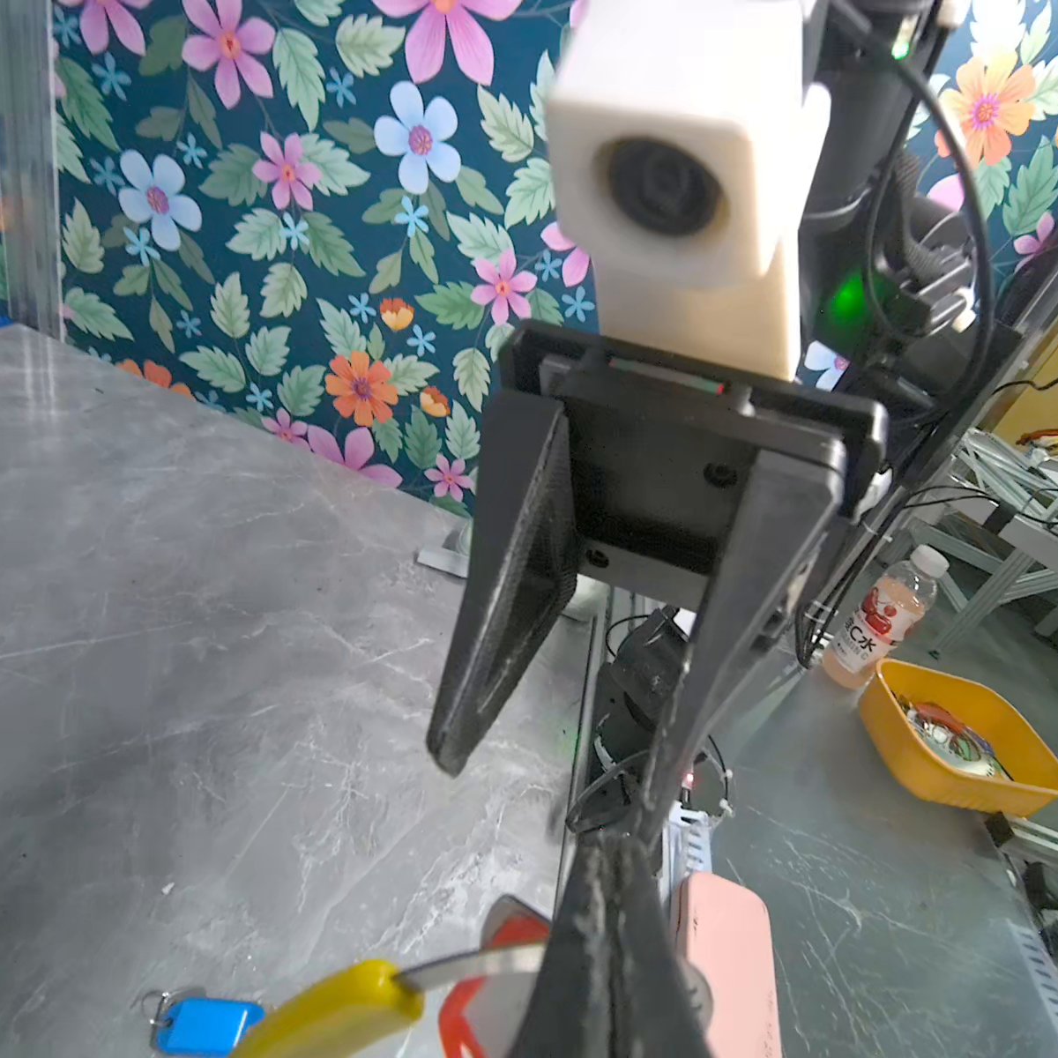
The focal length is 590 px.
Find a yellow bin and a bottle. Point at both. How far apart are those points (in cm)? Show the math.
Yellow bin: pixel (1039, 784), depth ~ 72.6 cm
Bottle: pixel (904, 592), depth ~ 72.2 cm
Offset across the image ~ 27.7 cm
Depth offset = 72.6 - 72.2 = 0.4 cm
Distance = sqrt(offset across the image**2 + depth offset**2) = sqrt(27.7**2 + 0.4**2) = 27.7 cm
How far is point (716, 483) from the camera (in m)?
0.157
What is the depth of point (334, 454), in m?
0.772
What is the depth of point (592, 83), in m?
0.082
